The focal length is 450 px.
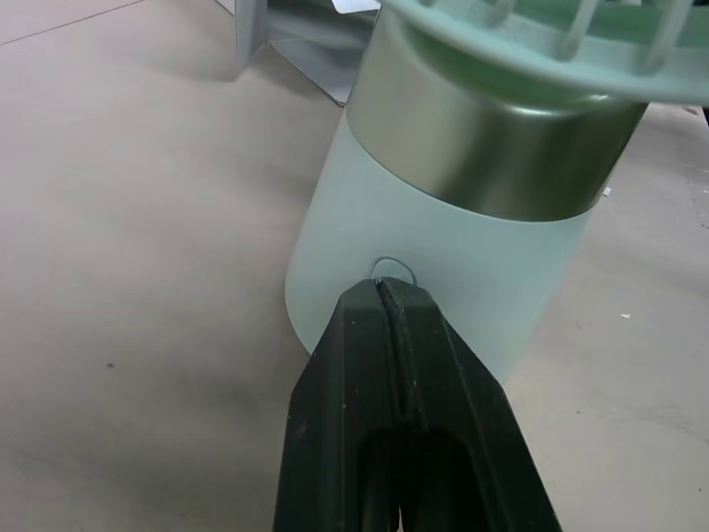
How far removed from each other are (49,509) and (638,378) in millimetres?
175

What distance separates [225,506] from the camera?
104 mm

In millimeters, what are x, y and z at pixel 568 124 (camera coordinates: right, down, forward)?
(39, -26, 81)

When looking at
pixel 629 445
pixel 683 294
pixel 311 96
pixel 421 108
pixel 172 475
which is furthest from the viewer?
pixel 311 96

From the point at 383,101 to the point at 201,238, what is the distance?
9.4cm

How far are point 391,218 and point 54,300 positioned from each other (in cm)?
10.5

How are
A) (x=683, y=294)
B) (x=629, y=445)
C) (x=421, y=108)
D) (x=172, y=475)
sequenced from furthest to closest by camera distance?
1. (x=683, y=294)
2. (x=629, y=445)
3. (x=172, y=475)
4. (x=421, y=108)

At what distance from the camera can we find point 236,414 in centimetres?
12.0

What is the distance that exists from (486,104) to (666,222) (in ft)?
0.661

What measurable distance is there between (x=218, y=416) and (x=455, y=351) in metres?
0.075

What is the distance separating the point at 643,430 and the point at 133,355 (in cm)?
15.5

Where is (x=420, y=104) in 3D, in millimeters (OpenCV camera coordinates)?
(13, -31, 87)

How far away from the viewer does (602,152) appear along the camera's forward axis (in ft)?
0.291

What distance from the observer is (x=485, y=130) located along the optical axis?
83 millimetres

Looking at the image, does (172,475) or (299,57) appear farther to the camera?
(299,57)

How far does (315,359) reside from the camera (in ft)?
0.227

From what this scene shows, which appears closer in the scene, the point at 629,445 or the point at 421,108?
the point at 421,108

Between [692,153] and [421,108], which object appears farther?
[692,153]

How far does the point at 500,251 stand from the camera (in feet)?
0.319

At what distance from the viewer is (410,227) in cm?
9.7

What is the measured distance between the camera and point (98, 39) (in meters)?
0.249

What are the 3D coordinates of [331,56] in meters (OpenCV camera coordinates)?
(-0.015, -0.133, 0.286)

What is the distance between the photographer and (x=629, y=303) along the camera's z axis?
0.180 m
